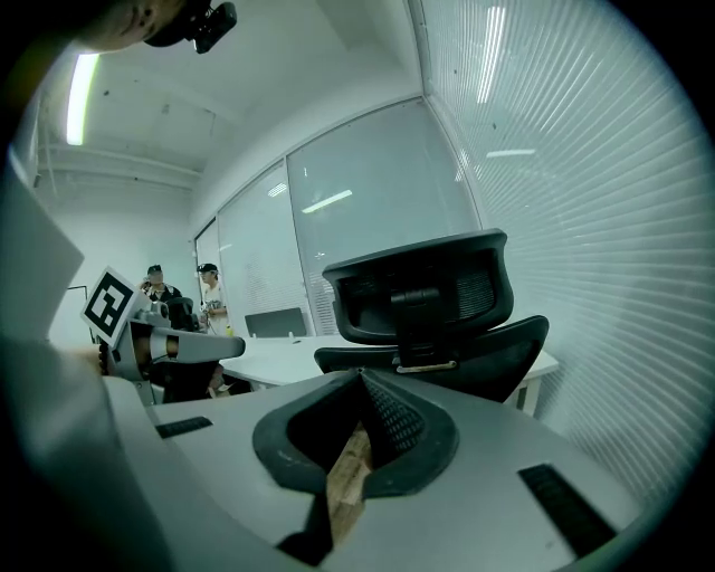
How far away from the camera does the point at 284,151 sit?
4.238 ft

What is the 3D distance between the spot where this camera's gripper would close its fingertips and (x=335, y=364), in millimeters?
260

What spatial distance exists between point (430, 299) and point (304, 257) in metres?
1.217

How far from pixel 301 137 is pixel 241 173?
902mm

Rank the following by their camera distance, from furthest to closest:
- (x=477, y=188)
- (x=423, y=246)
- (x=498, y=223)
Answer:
1. (x=477, y=188)
2. (x=498, y=223)
3. (x=423, y=246)

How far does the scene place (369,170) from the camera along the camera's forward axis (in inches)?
41.50

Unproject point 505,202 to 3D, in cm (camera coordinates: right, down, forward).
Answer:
(61.1, -34.7, 53.4)

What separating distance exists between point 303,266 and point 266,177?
1.054 meters

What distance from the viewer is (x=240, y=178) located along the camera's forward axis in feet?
5.049

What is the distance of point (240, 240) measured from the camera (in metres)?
1.561

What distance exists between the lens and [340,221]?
115.3cm

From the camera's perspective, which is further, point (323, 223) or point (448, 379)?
point (323, 223)

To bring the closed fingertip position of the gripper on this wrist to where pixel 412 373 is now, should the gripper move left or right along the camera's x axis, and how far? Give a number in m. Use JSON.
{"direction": "right", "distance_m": 0.094}

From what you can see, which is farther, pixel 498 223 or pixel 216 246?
pixel 216 246

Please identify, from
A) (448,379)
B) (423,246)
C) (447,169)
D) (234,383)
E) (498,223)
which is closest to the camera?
(423,246)

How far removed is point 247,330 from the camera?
160.7 centimetres

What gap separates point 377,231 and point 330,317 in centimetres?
69.8

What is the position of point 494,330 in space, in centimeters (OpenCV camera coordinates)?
(22.2, 7.4, 23.1)

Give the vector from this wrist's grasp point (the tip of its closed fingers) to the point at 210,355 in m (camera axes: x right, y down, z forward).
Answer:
(-0.153, 0.023, 0.032)

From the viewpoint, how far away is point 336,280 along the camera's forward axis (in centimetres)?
28.8

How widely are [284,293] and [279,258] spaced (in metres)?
0.301

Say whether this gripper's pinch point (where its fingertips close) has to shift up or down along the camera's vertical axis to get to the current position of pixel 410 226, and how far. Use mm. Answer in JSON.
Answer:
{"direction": "up", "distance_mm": 423}

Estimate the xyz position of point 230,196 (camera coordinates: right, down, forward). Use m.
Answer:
(-1.560, -1.083, 1.604)

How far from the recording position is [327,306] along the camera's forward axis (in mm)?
1230

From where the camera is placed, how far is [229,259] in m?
1.662

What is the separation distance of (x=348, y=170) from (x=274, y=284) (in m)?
1.118

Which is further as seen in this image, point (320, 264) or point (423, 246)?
point (320, 264)
